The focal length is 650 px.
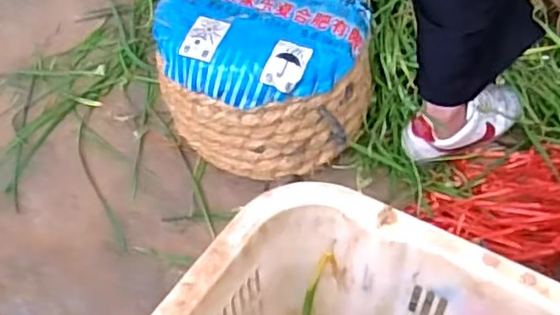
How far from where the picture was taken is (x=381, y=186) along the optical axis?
0.966 meters

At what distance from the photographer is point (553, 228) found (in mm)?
876

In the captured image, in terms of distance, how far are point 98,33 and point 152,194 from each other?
40.4cm

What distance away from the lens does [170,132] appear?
104.5 centimetres

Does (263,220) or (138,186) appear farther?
(138,186)

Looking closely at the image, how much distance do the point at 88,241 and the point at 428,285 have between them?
559 mm

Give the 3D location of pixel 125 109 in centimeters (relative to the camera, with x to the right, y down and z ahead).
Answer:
(-26.1, -8.0, 108.3)

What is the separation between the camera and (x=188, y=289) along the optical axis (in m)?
0.474

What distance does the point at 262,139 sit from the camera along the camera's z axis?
34.55 inches

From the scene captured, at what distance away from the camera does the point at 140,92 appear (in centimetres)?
110.9

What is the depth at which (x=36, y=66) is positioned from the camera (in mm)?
1162

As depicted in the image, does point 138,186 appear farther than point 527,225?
Yes

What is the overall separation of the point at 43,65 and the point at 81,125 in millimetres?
177

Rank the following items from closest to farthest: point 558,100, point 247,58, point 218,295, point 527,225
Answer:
point 218,295 → point 247,58 → point 527,225 → point 558,100

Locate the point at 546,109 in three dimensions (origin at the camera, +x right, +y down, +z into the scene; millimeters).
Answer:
(405, -73, 997)

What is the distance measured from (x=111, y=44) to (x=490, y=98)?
0.672 metres

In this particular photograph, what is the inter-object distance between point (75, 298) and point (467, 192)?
21.89 inches

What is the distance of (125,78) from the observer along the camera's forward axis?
113.3 centimetres

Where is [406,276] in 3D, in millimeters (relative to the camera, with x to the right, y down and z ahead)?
(103, 97, 538)

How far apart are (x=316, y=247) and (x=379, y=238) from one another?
0.237 feet

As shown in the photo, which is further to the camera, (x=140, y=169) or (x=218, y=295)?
(x=140, y=169)

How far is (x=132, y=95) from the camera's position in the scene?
110.4 centimetres

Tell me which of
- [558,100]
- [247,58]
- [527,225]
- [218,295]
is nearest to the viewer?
[218,295]
